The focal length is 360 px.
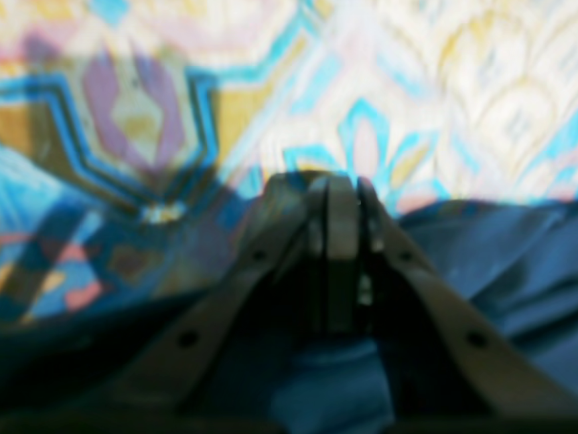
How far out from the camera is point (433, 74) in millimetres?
105

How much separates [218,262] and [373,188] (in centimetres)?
5.3

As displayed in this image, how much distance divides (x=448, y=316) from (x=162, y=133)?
8.2cm

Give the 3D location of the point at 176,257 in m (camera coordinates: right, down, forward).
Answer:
(-0.032, 0.012, 0.112)

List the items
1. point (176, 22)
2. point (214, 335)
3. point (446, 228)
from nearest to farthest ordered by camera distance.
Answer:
1. point (214, 335)
2. point (176, 22)
3. point (446, 228)

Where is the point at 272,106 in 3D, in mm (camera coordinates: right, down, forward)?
(-4, -30, 101)

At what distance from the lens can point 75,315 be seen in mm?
111

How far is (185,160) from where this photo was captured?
10.3 cm

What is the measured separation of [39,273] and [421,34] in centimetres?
12.5

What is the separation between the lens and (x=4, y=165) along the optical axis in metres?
0.096

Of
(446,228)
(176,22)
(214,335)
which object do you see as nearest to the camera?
(214,335)

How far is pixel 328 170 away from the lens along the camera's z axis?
0.110 m

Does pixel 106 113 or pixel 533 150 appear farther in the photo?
pixel 533 150

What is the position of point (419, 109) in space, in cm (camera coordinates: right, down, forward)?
(4.1, -3.3, 10.8)

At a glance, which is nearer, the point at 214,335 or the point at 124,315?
the point at 214,335

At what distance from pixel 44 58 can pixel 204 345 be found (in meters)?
0.074

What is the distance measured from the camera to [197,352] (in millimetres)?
64

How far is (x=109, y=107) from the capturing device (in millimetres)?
95

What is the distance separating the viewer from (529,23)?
104 mm

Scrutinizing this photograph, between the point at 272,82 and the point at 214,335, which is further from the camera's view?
the point at 272,82

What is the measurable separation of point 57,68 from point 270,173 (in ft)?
0.178

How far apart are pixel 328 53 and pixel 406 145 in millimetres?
37

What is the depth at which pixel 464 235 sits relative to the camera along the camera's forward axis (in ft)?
0.394
